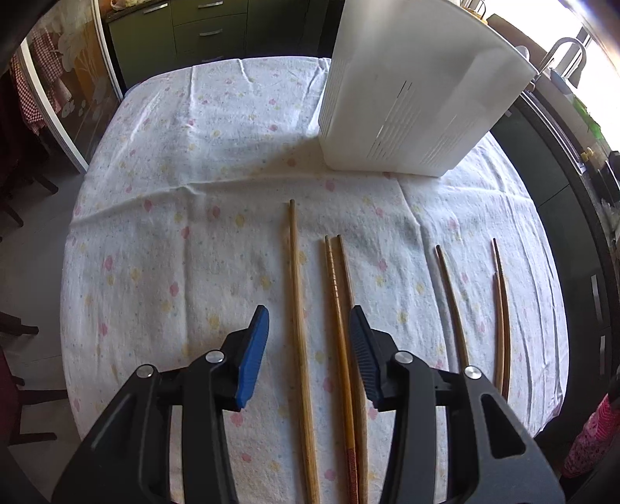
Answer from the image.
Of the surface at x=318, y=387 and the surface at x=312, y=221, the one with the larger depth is the surface at x=312, y=221.
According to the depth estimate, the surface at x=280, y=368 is 5 inches from the camera.
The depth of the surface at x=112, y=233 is 6 inches.
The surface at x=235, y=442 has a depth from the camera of 4 inches.
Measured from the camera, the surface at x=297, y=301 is 6 inches away.
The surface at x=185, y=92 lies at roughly 8 inches from the camera.
